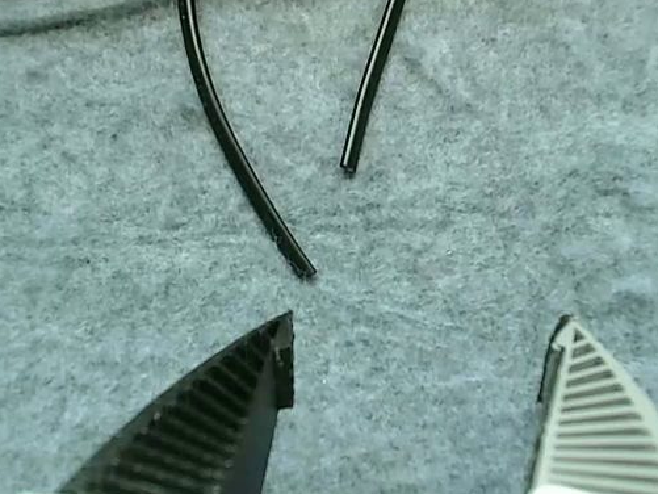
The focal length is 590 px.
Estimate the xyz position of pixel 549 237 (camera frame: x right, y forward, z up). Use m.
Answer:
(0.060, 0.161, 0.003)

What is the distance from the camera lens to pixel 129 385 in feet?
0.491

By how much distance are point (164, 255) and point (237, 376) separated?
59 mm

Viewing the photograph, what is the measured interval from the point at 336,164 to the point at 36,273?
3.27 inches

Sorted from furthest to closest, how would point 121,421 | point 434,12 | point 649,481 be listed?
point 434,12, point 121,421, point 649,481

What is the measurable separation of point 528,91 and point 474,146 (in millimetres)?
23

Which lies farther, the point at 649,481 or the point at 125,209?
the point at 125,209

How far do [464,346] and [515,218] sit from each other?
0.037m

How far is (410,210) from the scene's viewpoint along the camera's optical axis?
0.526 feet

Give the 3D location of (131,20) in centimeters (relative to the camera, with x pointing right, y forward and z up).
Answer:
(-5.4, 16.5, 6.3)

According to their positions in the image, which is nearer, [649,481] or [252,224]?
[649,481]

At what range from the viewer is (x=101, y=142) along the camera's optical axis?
159 mm

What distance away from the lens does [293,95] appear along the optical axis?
16.4cm

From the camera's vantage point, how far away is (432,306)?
0.156 m

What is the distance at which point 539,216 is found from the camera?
0.530 feet

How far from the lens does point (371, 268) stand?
0.516ft

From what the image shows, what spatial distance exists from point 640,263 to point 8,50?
0.180 meters

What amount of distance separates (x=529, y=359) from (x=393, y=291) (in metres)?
0.040

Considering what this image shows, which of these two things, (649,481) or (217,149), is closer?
(649,481)

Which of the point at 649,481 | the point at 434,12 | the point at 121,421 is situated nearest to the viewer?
the point at 649,481

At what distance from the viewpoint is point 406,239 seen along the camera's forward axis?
0.522 feet

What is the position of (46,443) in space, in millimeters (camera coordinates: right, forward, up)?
(-70, 147, -48)

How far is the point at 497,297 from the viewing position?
0.517 feet
